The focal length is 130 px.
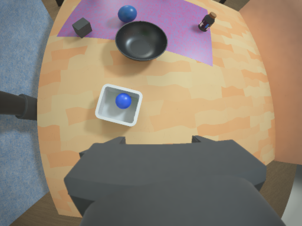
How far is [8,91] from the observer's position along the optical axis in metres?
0.268

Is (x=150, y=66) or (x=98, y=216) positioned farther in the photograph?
(x=150, y=66)

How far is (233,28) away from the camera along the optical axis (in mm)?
508

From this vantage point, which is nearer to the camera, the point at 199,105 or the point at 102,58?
the point at 102,58

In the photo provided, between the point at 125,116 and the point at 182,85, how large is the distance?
0.208 metres

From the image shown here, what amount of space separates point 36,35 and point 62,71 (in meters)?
0.435

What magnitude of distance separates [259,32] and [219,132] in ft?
2.396

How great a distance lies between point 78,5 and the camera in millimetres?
365

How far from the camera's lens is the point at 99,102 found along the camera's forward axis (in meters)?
0.302

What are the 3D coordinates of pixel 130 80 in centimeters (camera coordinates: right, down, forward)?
(-6.3, -9.9, 37.4)

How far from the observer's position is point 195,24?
45.0 cm

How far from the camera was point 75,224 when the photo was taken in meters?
0.854

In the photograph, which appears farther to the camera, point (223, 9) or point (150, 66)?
point (223, 9)

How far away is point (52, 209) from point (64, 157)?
4.473 feet

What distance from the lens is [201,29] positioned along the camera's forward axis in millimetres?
443

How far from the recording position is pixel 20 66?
0.328 metres

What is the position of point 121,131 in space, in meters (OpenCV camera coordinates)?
(-0.085, 0.055, 0.354)
